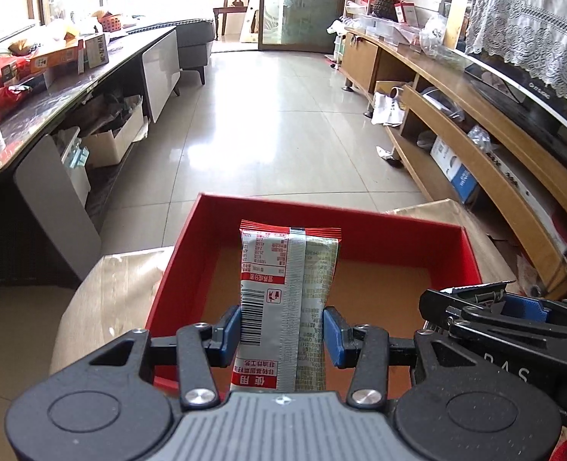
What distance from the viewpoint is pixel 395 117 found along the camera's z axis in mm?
863

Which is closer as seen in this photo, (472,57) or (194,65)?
(472,57)

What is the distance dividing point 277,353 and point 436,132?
26.84 inches

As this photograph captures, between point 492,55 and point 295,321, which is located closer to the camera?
point 295,321

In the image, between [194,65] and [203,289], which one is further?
[194,65]

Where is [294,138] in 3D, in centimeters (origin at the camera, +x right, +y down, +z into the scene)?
(4.1, -33.3, 99.4)

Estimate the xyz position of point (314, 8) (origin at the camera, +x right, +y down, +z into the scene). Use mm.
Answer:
(274, -1979, 1952)

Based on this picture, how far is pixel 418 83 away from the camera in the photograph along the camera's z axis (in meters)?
0.687

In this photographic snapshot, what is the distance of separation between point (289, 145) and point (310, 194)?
0.883 ft

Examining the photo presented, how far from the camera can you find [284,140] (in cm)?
97.9

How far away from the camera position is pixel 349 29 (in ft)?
3.788

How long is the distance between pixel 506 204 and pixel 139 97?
0.969 meters

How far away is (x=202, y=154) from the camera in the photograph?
2.942 ft

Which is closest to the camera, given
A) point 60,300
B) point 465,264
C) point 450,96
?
point 465,264

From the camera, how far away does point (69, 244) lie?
1.210 feet

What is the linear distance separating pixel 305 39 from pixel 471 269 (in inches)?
102.08

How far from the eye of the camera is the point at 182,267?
226mm

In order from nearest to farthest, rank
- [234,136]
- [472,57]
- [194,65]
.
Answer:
[472,57], [234,136], [194,65]

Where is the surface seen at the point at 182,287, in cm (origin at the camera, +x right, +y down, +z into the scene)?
(-8.5, 4.7, 22.4)

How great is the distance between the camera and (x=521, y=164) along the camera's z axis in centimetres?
43.0

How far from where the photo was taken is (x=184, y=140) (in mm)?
951

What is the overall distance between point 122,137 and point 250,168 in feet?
1.286

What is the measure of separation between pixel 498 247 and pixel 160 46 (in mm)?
1238
